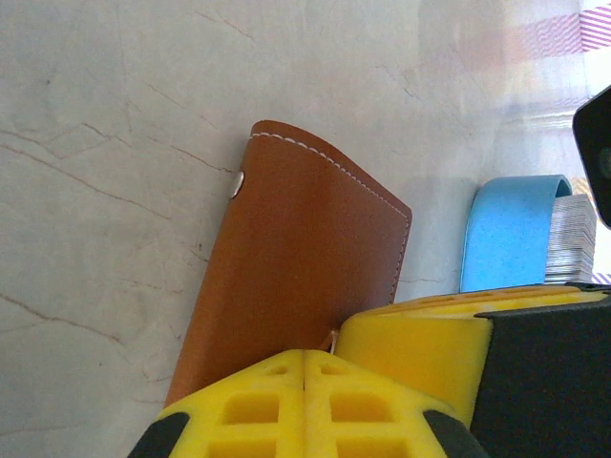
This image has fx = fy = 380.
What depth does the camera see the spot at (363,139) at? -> 0.136 m
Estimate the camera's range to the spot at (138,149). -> 0.076 m
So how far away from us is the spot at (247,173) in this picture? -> 0.085 m
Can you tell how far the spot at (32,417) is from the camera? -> 0.065 m
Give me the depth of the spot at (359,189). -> 0.104 m
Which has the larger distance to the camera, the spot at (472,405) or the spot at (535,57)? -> the spot at (535,57)
